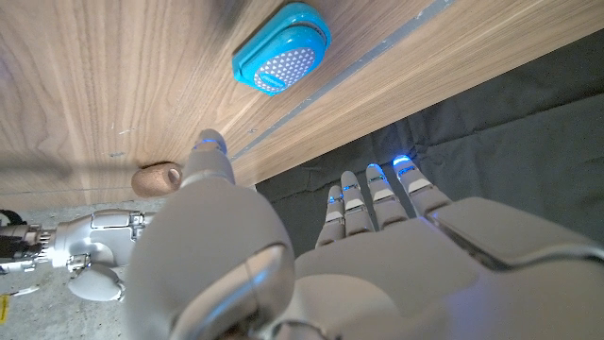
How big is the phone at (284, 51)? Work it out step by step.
Physical size: about 8.2 cm
Opposite edges: (249, 86), (321, 16)
Size in pixels = sqrt((321 - 249)^2 + (86 - 16)^2) = 100 px
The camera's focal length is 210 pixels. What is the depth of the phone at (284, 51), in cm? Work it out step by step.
Distance = focal length * physical size / size in pixels = 210 * 8.2 / 100 = 17.2 cm
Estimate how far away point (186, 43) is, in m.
0.178
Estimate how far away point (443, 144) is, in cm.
49.5
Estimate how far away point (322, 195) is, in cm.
78.9
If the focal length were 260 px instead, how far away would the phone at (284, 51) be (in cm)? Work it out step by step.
Distance = focal length * physical size / size in pixels = 260 * 8.2 / 100 = 21.3 cm
